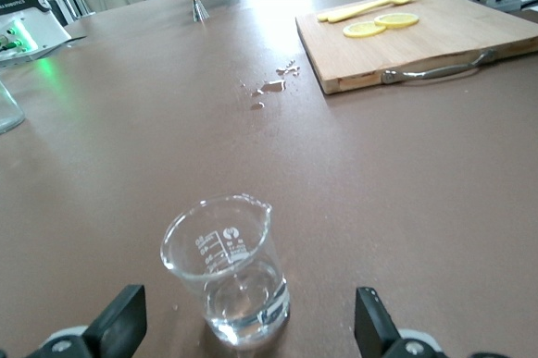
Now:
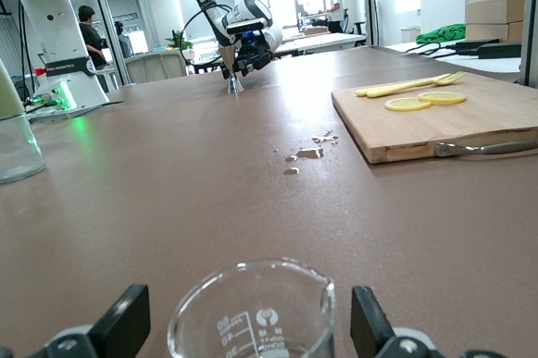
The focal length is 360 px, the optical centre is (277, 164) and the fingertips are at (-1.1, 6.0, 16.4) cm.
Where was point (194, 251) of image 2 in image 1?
[177, 186]
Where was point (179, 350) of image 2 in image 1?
[170, 261]
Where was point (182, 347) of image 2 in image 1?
[172, 260]
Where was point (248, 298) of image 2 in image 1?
[214, 222]
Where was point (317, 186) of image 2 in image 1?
[278, 119]
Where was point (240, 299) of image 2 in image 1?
[208, 224]
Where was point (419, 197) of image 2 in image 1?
[363, 124]
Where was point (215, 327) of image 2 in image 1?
[194, 243]
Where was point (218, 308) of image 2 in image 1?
[193, 232]
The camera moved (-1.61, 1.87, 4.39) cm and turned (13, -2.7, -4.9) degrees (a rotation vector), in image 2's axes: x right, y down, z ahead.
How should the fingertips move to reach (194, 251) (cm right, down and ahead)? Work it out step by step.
Match in image 1: (177, 186)
Lens distortion: small
Without the rotation = (177, 186) rotated by (-13, 2.7, 4.9) degrees = (187, 261)
Disparity in y = 261 - 251 = 10 px
Pixels from centre = 261 - 164 = 97 px
Depth = (focal length * move down - pixels from centre * move ahead) / disparity = (360 * 1.87 - 97 * 4.39) / 10 = (673.2 - 425.83) / 10 = 247.37 / 10 = 24.7 cm
Right of the camera = (x - centre x) * depth / focal length = (194 - 277) * 24.7 / 360 = -5.7 cm
Down from the camera = (y - centre y) * depth / focal length = (251 - 164) * 24.7 / 360 = 6.0 cm
From the fingertips = (right, down, depth) - fingertips = (-5.7, 6.0, 24.7) - (-1.1, 6.0, 16.4) = (-4.6, 0.0, 8.3) cm
Would the fingertips close on that exact spot? no
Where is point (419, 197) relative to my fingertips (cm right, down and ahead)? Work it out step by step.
Match in image 1: (363, 124)
Lens distortion: small
Without the rotation = (363, 124) rotated by (-13, 2.7, 4.9) degrees = (381, 214)
Disparity in x = 381 - 419 = -38 px
Pixels from centre = 381 - 277 = 104 px
Depth = (focal length * move right - pixels from centre * move ahead) / disparity = (360 * (-1.61) - 104 * 4.39) / (-38) = (-579.6 - 456.56) / (-38) = -1036.16 / (-38) = 27.3 cm
Right of the camera = (x - centre x) * depth / focal length = (419 - 277) * 27.3 / 360 = 10.8 cm
Down from the camera = (y - centre y) * depth / focal length = (197 - 164) * 27.3 / 360 = 2.5 cm
From the fingertips = (right, down, depth) - fingertips = (10.8, 2.5, 27.3) - (-1.1, 6.0, 16.4) = (11.9, -3.5, 10.9) cm
Would the fingertips close on that exact spot? no
